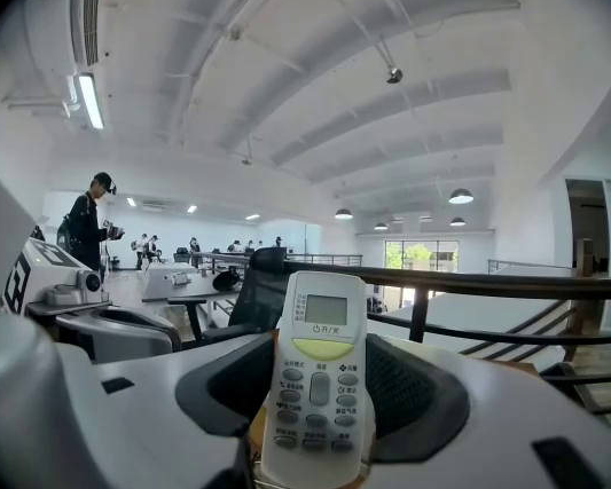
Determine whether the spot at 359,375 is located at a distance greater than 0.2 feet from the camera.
Yes.
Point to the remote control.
319,377
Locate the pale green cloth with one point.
Can't see any pale green cloth.
